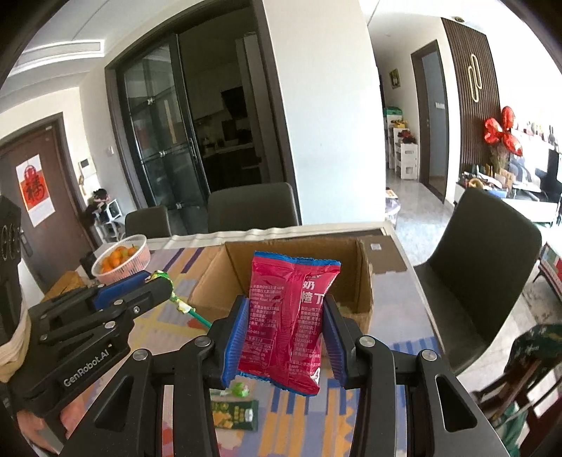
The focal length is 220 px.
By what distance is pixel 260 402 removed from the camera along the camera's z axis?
0.846 feet

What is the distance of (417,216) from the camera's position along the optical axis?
2.044 metres

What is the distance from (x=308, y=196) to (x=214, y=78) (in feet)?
9.943

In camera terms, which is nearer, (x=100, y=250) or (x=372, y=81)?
(x=100, y=250)

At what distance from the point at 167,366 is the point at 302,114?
134.6cm

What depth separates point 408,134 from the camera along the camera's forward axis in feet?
9.149

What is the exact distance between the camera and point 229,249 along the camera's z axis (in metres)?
0.374

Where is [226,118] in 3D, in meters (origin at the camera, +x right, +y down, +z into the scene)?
(-0.973, -2.086, 3.158)

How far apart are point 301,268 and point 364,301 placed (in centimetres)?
19.2

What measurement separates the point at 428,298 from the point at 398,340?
1.355ft

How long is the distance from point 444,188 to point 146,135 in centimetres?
349.7

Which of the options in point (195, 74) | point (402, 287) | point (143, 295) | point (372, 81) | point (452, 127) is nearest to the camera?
point (143, 295)

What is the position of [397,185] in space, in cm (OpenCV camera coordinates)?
(170.5, -86.1, 287.7)

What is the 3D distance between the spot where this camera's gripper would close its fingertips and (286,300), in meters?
0.021

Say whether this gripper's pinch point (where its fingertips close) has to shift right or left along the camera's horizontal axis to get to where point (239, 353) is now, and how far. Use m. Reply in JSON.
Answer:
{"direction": "left", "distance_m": 0.021}

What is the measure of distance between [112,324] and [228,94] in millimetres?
3798

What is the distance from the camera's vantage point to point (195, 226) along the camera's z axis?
191.8 cm

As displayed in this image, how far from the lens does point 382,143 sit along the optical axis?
1.140 m

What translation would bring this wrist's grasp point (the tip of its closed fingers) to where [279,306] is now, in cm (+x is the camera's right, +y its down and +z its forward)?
(-0.3, -0.3, -2.1)

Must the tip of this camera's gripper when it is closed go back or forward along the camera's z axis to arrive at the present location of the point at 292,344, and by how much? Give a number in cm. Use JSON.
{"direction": "back", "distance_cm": 3.1}

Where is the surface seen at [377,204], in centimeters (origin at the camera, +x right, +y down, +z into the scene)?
(63.1, -25.9, 136.3)

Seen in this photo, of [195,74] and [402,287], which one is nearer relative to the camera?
[402,287]

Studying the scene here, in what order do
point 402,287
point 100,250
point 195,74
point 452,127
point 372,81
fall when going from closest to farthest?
point 402,287
point 100,250
point 372,81
point 452,127
point 195,74

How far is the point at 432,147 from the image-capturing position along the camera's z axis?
2529 mm

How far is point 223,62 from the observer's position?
99.62 inches

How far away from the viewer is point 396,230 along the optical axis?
1893 mm
